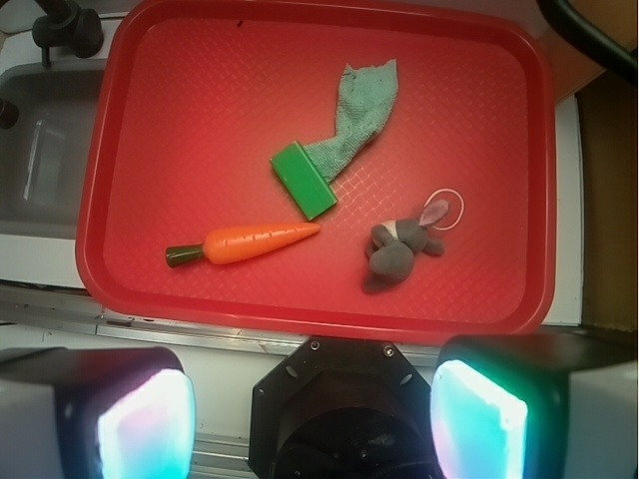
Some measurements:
Q: I'd like the distance from the camera to the point at (367, 152). [cm] Roughly is fine. Don't use digits.
A: Twenty-nine centimetres
Q: Point to the textured red tray.
A: (478, 110)
